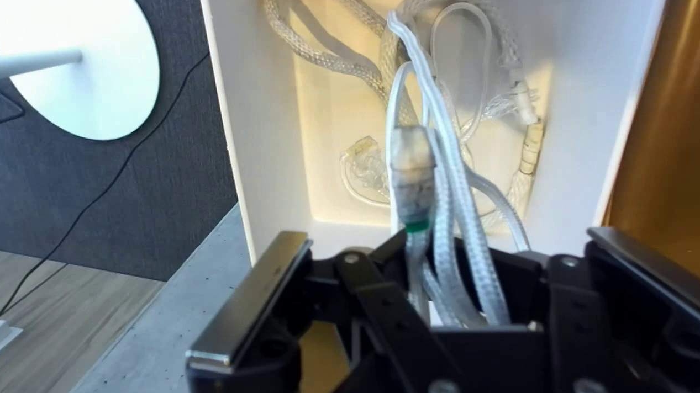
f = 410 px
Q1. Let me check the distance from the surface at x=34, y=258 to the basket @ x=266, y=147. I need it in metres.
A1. 1.973 metres

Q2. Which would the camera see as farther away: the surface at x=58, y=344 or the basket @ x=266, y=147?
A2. The surface at x=58, y=344

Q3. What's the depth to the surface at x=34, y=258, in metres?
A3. 1.823 metres

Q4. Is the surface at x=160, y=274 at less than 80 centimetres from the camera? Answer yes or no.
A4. No

